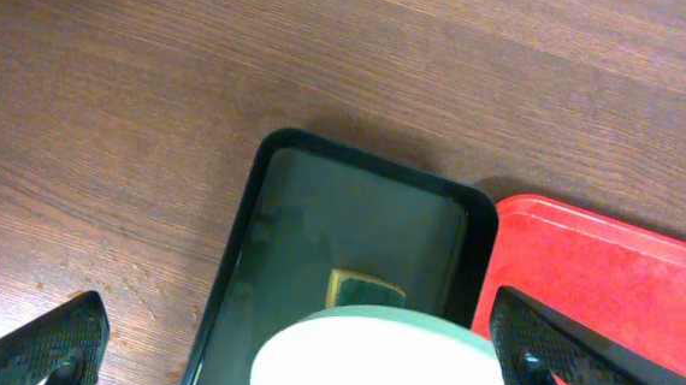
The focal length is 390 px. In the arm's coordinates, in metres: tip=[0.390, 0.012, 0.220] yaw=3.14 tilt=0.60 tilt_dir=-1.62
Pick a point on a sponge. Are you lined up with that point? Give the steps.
Sponge: at (355, 288)
Going straight down, the gripper lands at: (290, 254)
Offset right in the picture ~ 0.049 m
Offset up in the picture ~ -0.024 m
Picture right, in the arm's axes = (cos(yaw), sin(yaw)) = (cos(3.14), sin(3.14)) = (-1.000, 0.002)
Picture up, in the arm's axes = (-sin(yaw), cos(yaw)) = (-0.002, -1.000)
Move = offset right * picture right + offset up * picture up = 0.049 * (-1.000, 0.002) + (-0.024) * (-0.002, -1.000) = (-0.049, 0.024) m
Target = tip + move = (0.390, 0.012) + (-0.049, 0.024) = (0.341, 0.036) m
Distance to move = sqrt((-0.049)**2 + 0.024**2) = 0.055 m
Lined up (within 0.02 m)? 0.055 >= 0.02, so no
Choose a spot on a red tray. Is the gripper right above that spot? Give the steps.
Red tray: at (602, 268)
Going straight down, the gripper lands at: (290, 254)
Offset right in the picture ~ 0.266 m
Offset up in the picture ~ -0.012 m
Picture right, in the arm's axes = (cos(yaw), sin(yaw)) = (cos(3.14), sin(3.14)) = (-1.000, 0.002)
Picture up, in the arm's axes = (-sin(yaw), cos(yaw)) = (-0.002, -1.000)
Move = offset right * picture right + offset up * picture up = 0.266 * (-1.000, 0.002) + (-0.012) * (-0.002, -1.000) = (-0.266, 0.013) m
Target = tip + move = (0.390, 0.012) + (-0.266, 0.013) = (0.124, 0.025) m
Distance to move = sqrt((-0.266)**2 + 0.013**2) = 0.266 m
Lined up (within 0.02 m)? 0.266 >= 0.02, so no
